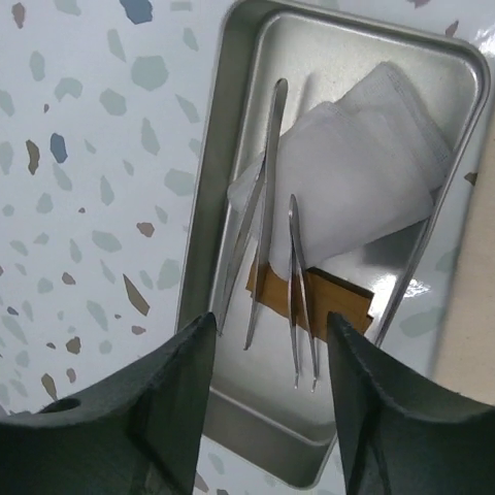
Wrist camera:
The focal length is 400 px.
<question>fingertips to the tweezers seen at (298, 283), forward component along the approach axis only? Tell me briefly.</question>
<answer>I'd say 30 mm.</answer>
<question>Looking down the gripper's axis, how far ahead of the tips is the brown card seen at (334, 294)? Tell me briefly.</question>
<answer>Estimated 25 mm.</answer>
<question>From the tips of the fingers, how far is it to the tray seen at (277, 425)? Tell me briefly.</question>
<answer>I estimate 105 mm.</answer>
<question>In this wrist-cam shot, is the brown card seen at (334, 294) right of the fingers?</question>
<answer>Yes.</answer>
<question>what sideways move puts the gripper in line with the tweezers seen at (298, 283)? Tell me briefly.</question>
<answer>About 10 mm to the right, I think.</answer>
